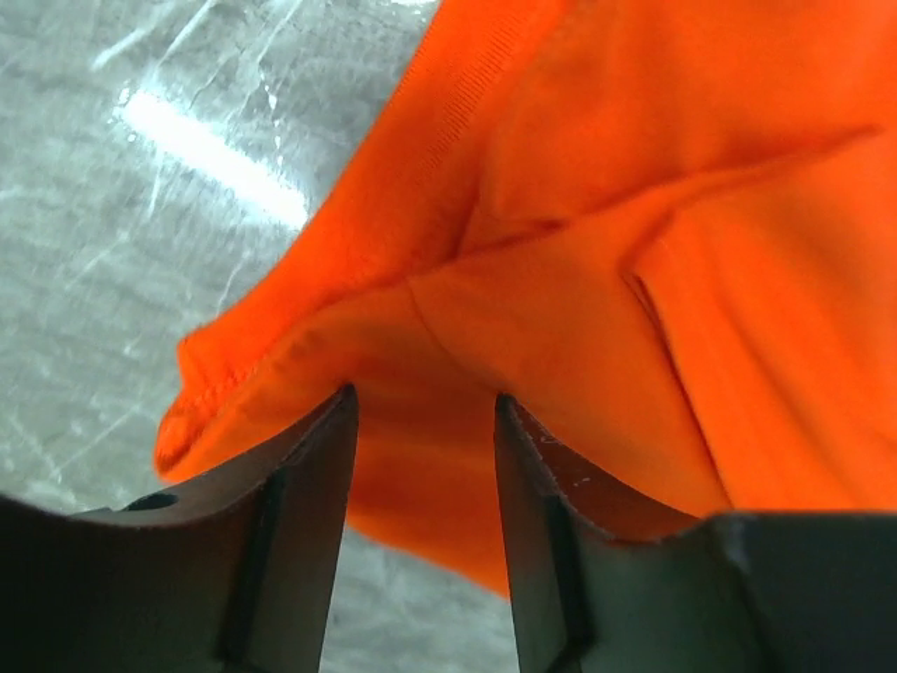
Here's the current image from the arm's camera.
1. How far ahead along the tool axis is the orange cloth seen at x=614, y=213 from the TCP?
1.0 inches
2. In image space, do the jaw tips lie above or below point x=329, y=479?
above
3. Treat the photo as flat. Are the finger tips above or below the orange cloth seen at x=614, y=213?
below
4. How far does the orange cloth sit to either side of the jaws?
right: 1.8 inches
